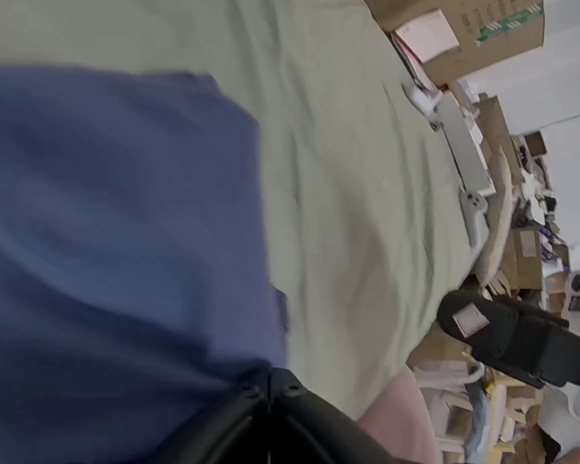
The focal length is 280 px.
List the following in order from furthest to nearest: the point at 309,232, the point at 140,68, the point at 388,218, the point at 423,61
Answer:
the point at 423,61, the point at 388,218, the point at 309,232, the point at 140,68

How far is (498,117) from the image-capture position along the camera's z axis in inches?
48.71

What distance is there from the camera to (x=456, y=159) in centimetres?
64.7

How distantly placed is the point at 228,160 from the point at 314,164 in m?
0.074

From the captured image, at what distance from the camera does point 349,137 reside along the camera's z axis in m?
0.247

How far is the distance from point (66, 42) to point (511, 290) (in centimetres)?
161.4

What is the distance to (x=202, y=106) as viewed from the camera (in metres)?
0.138

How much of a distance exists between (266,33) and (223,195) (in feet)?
0.540

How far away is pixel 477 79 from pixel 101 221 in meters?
2.514

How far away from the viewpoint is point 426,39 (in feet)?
2.040

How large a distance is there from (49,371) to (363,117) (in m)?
0.319

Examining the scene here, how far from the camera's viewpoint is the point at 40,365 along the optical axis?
0.208 ft

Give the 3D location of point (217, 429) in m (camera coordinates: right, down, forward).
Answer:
(-0.019, 0.053, 0.063)

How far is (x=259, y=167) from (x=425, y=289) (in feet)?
0.779

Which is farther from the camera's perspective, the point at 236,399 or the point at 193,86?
the point at 193,86

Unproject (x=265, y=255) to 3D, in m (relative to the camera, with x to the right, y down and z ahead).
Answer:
(-0.012, 0.012, 0.146)

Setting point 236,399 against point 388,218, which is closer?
point 236,399

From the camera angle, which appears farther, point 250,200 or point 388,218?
point 388,218

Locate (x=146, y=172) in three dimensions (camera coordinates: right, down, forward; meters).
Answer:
(-0.059, -0.026, 0.108)

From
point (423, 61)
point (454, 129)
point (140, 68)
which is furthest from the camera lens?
point (423, 61)

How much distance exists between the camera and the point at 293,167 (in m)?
0.180

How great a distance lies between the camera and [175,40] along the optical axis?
0.139m

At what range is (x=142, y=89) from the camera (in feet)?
0.369
